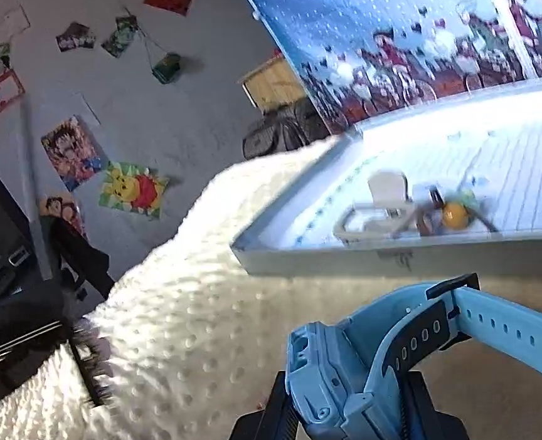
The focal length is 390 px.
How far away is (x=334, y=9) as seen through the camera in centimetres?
99.8

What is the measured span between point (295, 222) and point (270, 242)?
3.5 cm

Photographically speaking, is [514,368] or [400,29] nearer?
[514,368]

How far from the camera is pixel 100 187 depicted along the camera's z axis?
207.6 centimetres

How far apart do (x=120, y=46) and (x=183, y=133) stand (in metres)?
0.746

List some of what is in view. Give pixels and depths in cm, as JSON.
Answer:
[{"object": "white clip", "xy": [384, 213], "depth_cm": 24.7}, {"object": "light blue watch", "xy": [510, 330], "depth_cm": 9.5}, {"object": "tray", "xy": [467, 260], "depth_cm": 17.8}]

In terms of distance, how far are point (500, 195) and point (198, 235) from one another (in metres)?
0.487

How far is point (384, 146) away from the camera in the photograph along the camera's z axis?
0.444 metres

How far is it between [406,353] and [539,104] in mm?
333

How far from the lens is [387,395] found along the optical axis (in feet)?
0.292

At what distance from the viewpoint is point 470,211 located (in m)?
0.221

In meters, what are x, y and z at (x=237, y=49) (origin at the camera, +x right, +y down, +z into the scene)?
(-0.284, -1.238, 2.612)

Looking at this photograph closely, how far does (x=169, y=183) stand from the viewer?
7.577ft

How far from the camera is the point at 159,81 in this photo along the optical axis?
2.301 m

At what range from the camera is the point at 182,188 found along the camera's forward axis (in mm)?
2357

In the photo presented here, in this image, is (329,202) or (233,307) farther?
(329,202)

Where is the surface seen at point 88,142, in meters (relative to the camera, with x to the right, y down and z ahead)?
(-1.069, -0.479, 2.047)

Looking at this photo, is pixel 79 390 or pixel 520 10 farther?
pixel 520 10
